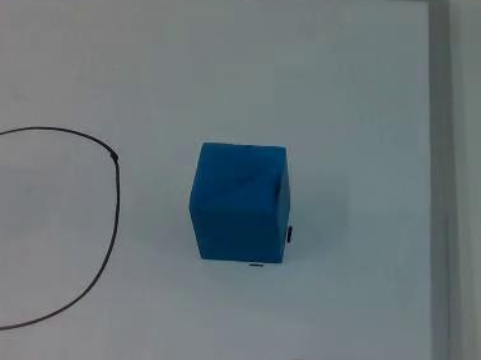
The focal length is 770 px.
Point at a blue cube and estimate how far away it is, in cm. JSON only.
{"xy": [243, 201], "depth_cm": 42.7}
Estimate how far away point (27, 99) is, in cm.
55.2
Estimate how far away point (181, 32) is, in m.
0.603
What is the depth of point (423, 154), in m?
0.521
